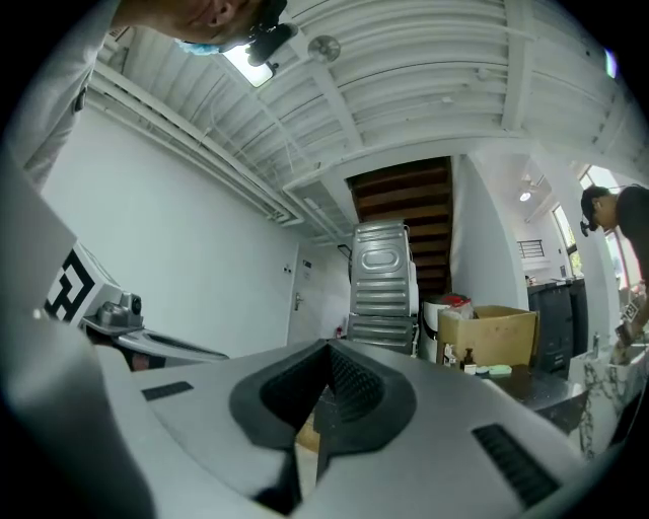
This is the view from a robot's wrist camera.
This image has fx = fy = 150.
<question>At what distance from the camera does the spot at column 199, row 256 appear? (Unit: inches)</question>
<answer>Somewhere near 59.8 in.</answer>
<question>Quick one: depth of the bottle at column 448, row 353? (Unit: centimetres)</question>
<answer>Roughly 56.9 cm.</answer>
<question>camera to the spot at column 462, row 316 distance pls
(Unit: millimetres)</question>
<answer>I'd estimate 774 mm.</answer>
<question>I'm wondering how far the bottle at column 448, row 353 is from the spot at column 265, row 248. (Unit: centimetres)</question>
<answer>Best guess: 246.2 cm.</answer>
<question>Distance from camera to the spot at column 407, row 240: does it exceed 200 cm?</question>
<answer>No</answer>
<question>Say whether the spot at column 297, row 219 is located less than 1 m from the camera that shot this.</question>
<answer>No</answer>
